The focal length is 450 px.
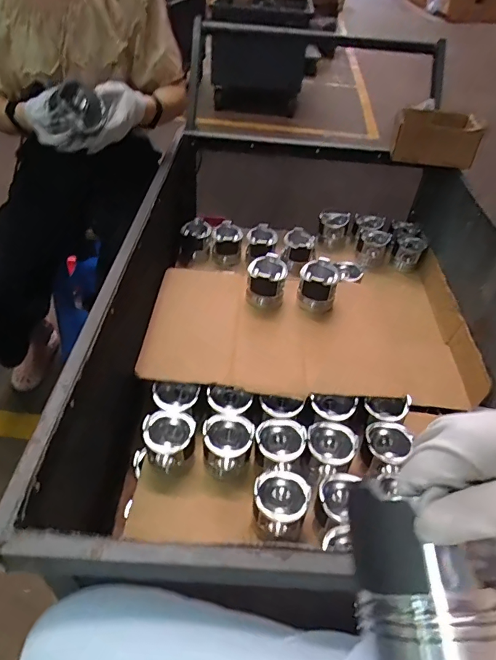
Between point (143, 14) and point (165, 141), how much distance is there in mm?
281

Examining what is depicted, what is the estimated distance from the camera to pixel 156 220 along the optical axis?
1196 millimetres

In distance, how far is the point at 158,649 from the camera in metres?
0.398

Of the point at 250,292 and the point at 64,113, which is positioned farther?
the point at 250,292

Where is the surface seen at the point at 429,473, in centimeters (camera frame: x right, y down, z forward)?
(9.0, 7.1, 22.3)

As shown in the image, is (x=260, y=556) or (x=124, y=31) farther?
(x=124, y=31)

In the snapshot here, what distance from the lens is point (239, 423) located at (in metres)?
0.783

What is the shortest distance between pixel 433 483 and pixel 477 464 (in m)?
0.023

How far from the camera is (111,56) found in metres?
0.941

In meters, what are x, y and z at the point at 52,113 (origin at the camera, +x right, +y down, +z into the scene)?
(-0.327, -0.360, 0.753)

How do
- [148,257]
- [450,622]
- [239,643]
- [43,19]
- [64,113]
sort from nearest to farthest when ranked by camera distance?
[450,622] < [239,643] < [64,113] < [43,19] < [148,257]

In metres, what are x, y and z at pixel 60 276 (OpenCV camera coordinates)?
(-0.588, -0.167, 1.418)

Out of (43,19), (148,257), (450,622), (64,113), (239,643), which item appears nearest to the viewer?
(450,622)

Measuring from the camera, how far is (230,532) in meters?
0.733

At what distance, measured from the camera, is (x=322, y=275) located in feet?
3.266

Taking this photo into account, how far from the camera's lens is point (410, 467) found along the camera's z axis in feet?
0.763

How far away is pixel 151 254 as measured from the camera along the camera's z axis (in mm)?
1213

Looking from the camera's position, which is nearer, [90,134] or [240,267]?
[90,134]

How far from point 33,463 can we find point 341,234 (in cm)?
112.6

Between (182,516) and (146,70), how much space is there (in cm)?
94.3

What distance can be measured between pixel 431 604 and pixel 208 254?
1.118 metres

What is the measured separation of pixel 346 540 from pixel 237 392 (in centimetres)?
31.5

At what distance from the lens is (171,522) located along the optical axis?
0.725 m
